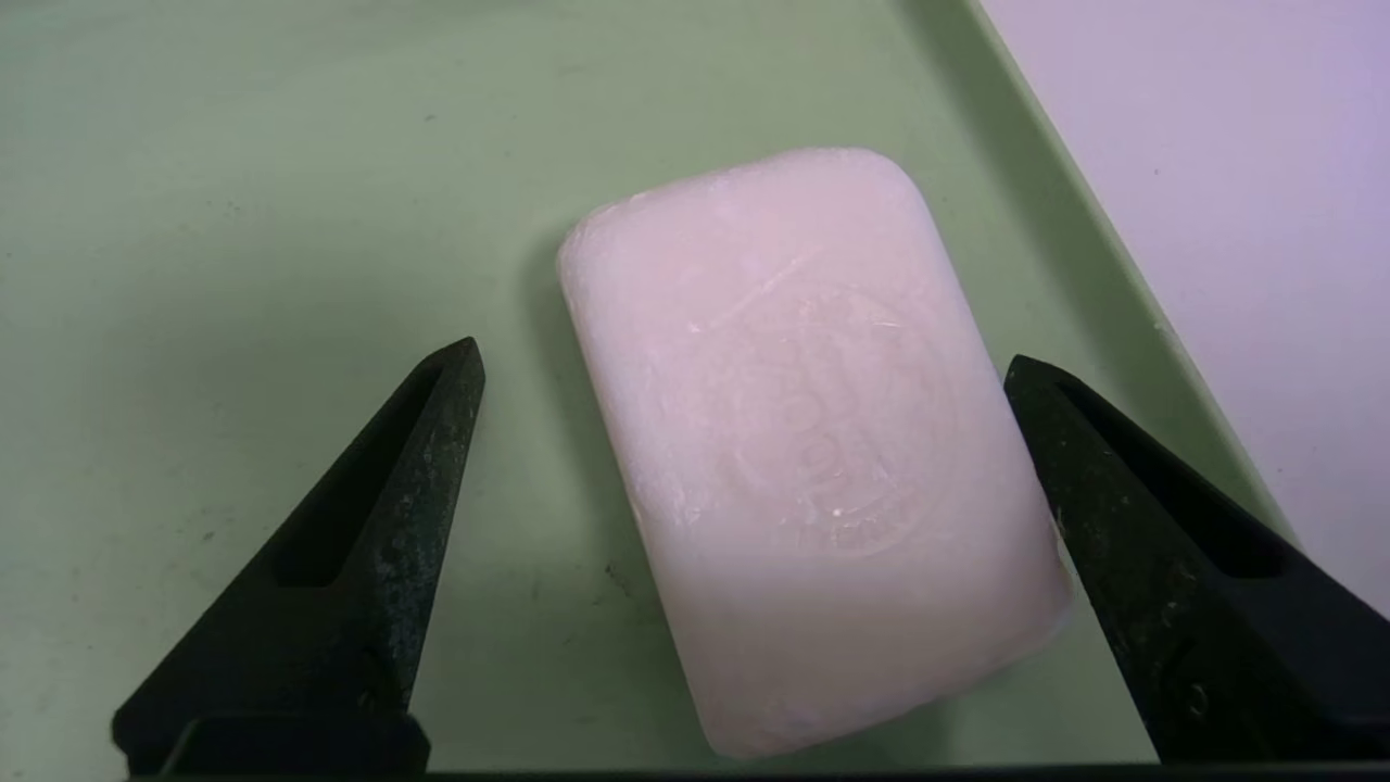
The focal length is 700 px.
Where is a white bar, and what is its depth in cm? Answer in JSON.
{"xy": [809, 445], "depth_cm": 9.9}
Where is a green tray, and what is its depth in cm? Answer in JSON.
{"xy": [217, 217], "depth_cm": 12.4}
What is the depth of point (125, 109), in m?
0.126
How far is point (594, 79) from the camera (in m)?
0.134
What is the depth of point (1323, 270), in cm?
14.1
